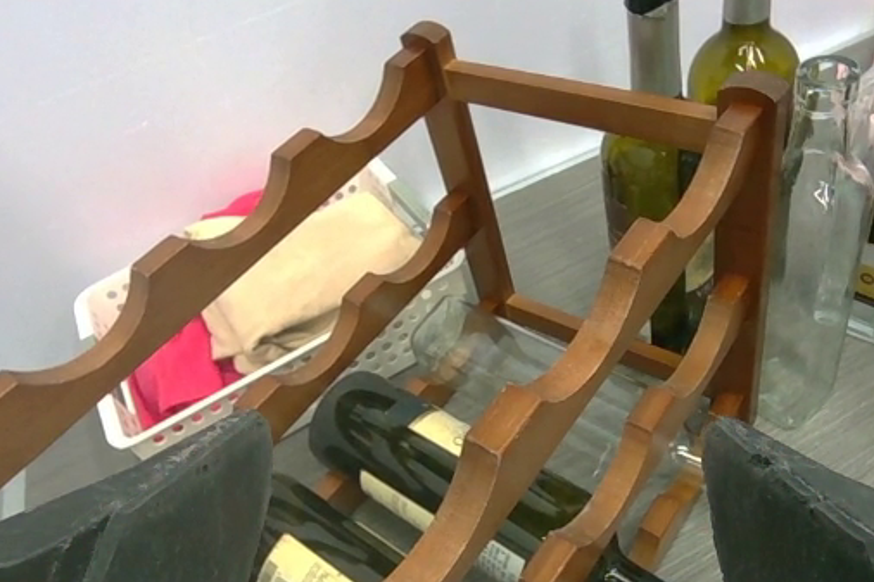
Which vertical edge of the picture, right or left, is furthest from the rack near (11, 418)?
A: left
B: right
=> B
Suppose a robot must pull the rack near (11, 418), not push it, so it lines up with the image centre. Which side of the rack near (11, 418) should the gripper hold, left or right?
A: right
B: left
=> A
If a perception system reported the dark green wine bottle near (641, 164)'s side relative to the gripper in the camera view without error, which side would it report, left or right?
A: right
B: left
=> A
